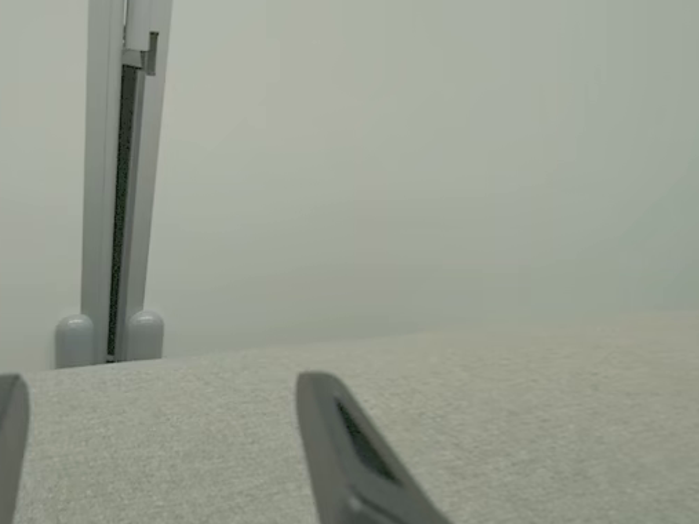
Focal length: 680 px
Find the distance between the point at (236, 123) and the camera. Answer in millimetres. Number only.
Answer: 653
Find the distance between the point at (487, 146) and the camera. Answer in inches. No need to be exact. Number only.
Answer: 33
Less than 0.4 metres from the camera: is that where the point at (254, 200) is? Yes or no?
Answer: No
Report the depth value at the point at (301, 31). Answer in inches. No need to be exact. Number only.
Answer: 26
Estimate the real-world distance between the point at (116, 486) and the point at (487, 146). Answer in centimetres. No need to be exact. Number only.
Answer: 67
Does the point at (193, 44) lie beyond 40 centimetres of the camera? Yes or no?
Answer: Yes
